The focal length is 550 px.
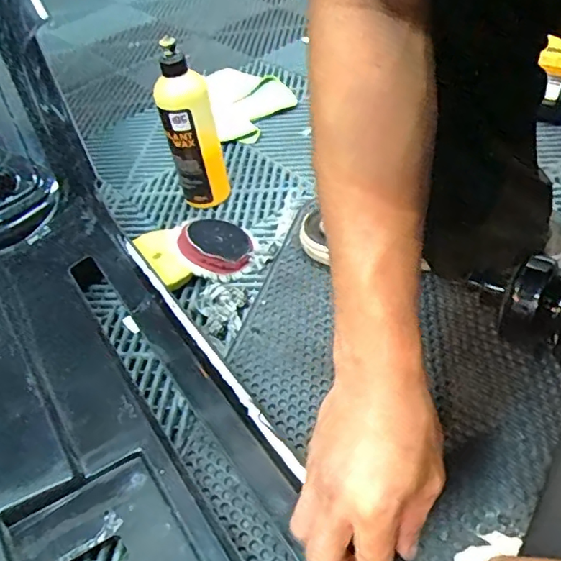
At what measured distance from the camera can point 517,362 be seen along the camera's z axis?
0.502 meters

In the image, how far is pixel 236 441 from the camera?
481 millimetres

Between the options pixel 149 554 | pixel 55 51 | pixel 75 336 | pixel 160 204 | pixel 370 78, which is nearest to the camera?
pixel 370 78

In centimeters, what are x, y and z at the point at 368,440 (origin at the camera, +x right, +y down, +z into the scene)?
(5.3, 9.6, 33.1)

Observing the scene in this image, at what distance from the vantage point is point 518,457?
0.443 m

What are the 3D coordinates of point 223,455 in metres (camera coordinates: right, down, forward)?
(-0.049, 0.150, 0.473)

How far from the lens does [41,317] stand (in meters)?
0.597

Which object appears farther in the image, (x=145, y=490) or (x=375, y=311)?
(x=145, y=490)

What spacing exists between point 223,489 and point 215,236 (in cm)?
29.7

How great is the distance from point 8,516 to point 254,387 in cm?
22.4

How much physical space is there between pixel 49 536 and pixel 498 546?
1.097 ft

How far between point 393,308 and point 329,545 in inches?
5.75

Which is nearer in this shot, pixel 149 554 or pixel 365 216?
pixel 365 216

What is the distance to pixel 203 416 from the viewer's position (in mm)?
498

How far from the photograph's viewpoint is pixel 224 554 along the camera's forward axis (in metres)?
0.417

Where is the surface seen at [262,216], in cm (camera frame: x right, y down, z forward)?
(-2.4, -8.3, 71.1)

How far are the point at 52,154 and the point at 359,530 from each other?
648 mm

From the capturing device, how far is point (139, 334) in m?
0.588

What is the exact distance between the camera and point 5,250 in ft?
2.241

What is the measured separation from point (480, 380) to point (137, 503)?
0.316 meters

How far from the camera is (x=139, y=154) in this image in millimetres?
839

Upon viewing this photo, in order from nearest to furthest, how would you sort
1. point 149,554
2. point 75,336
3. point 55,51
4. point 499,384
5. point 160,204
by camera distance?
point 149,554 < point 499,384 < point 75,336 < point 160,204 < point 55,51
